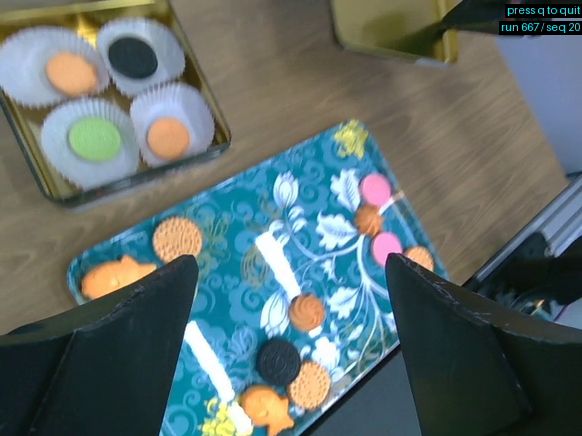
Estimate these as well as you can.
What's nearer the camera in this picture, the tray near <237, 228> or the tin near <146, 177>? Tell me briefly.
Looks like the tin.
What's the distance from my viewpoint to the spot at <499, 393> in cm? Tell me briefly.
About 6.8cm from the camera.
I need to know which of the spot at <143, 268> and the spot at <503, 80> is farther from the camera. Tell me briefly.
It would be the spot at <503, 80>.
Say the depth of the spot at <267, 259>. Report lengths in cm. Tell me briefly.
It's 39.5cm away.
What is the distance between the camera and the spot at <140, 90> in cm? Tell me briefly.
The depth is 35.4cm.
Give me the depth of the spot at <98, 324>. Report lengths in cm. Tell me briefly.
Maybe 7.9cm.
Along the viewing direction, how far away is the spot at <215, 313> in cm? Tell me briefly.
Somewhere near 36.4cm.
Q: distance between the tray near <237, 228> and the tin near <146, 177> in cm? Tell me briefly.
It comes to 10.9cm.
